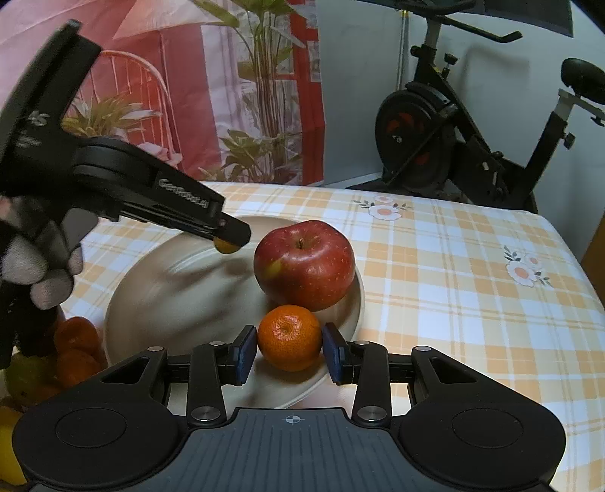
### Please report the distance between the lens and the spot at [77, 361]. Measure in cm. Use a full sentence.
Looking through the camera, the spot at [77, 361] is about 14.9 cm away.

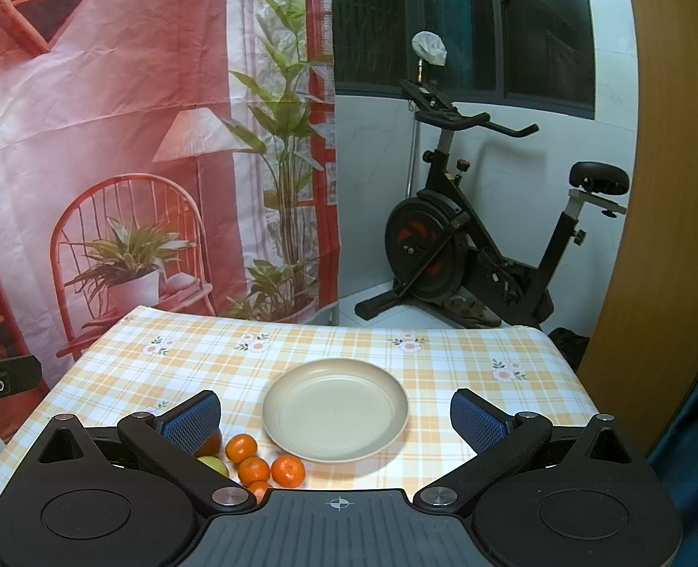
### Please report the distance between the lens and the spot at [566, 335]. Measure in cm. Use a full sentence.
Looking through the camera, the spot at [566, 335] is about 129.7 cm away.

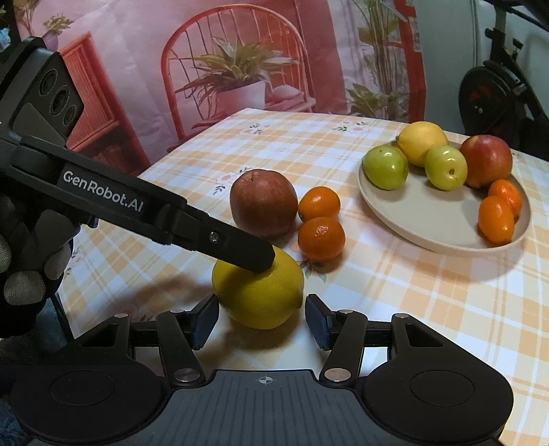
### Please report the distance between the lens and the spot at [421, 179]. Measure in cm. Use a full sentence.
Looking through the camera, the spot at [421, 179] is about 23.8 cm away.

